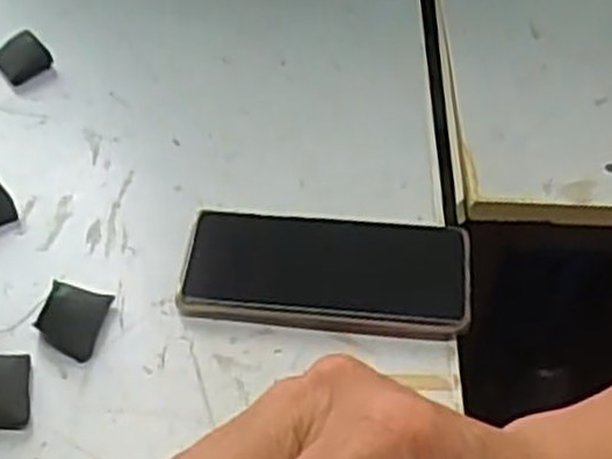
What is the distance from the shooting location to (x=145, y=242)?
0.552m

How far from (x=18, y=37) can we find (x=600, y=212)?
427 mm

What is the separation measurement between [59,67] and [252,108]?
0.489 ft

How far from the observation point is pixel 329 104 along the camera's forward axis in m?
0.652

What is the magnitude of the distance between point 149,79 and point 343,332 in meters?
0.263

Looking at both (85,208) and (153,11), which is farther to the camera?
(153,11)

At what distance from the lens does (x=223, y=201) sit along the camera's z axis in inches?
22.19

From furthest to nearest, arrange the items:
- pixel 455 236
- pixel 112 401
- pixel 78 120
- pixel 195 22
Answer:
1. pixel 195 22
2. pixel 78 120
3. pixel 455 236
4. pixel 112 401

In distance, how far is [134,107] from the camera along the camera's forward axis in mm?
644

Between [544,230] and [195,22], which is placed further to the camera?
[195,22]

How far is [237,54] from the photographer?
68.0 cm

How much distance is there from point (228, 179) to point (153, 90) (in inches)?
4.54

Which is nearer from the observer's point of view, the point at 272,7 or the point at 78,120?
the point at 78,120

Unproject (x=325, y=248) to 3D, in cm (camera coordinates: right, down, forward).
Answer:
(1.2, 1.2, 56.0)

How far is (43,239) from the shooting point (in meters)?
0.553

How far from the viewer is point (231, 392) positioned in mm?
479

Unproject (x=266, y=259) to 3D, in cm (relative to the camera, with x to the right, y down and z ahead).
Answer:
(-2.5, 1.9, 56.4)

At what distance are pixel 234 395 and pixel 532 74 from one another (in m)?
0.333

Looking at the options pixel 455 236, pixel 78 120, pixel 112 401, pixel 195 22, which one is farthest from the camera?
pixel 195 22

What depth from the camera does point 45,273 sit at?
1.749 ft

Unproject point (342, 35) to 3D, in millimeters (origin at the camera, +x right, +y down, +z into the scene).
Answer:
(27, -148, 712)

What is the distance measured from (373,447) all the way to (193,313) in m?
0.358

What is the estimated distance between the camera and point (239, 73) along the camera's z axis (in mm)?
669
